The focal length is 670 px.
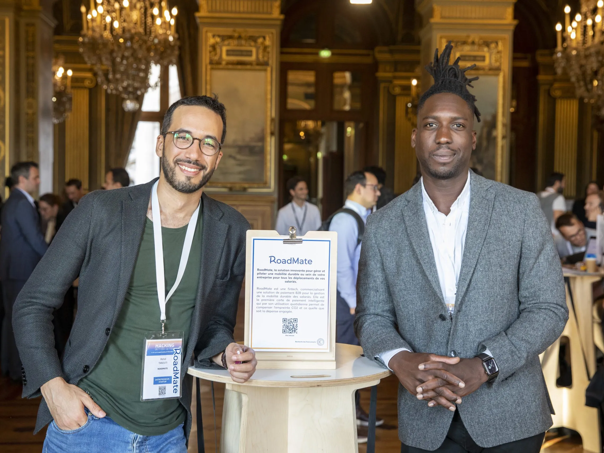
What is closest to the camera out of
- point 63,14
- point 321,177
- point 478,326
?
point 478,326

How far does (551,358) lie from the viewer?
4.41 meters

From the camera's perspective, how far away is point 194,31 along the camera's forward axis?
14.7 m

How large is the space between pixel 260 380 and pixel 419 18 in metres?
12.8

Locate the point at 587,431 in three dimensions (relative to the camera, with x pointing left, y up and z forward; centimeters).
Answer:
(-183, -131, 431)

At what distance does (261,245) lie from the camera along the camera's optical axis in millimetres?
2155

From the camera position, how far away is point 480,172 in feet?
23.6

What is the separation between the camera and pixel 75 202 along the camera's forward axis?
8.66 m

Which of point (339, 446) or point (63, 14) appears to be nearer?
point (339, 446)

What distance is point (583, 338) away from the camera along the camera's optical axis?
14.5 feet

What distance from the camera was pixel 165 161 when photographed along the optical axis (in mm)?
2063

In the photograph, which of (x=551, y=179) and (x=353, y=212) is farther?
(x=551, y=179)

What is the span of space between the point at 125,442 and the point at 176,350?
0.98 ft

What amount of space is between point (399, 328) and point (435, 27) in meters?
7.38

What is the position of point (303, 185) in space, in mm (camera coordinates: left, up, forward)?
(-21, 500, 8203)

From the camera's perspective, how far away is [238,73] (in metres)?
9.59

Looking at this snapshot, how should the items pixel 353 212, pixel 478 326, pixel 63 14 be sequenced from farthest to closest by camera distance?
1. pixel 63 14
2. pixel 353 212
3. pixel 478 326

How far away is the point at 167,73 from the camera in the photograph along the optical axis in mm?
15931

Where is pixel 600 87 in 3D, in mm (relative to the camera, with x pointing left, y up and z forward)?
(-4208, 1966, 9499)

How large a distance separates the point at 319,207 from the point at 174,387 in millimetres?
14539

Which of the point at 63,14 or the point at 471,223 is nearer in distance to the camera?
the point at 471,223

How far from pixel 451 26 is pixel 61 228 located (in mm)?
7714

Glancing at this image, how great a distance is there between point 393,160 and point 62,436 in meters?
12.4
